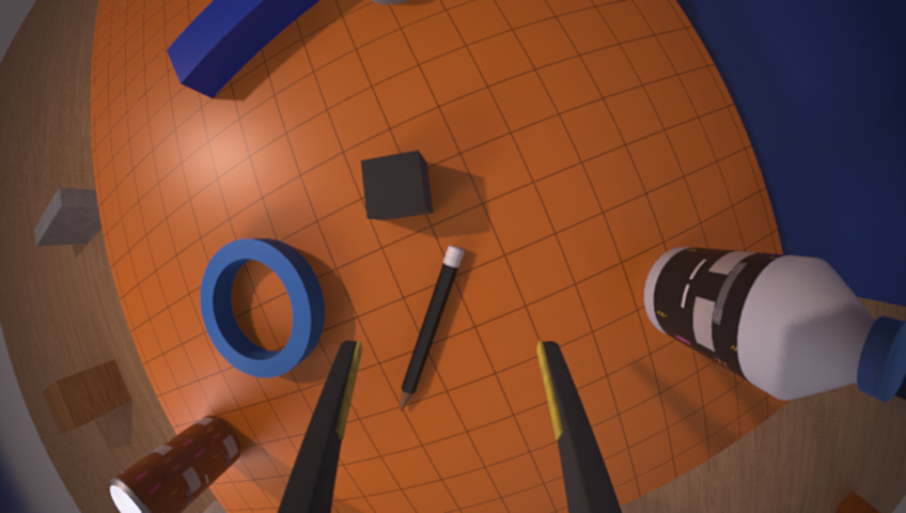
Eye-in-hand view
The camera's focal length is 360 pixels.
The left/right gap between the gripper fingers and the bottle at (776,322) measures thirteen centimetres to the right.
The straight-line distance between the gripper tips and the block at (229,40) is twenty-eight centimetres.
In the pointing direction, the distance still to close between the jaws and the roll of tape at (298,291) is ten centimetres.
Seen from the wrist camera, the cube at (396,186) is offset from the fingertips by three centimetres to the left.
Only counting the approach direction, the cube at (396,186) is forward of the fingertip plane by twelve centimetres.
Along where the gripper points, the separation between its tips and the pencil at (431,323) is nine centimetres.
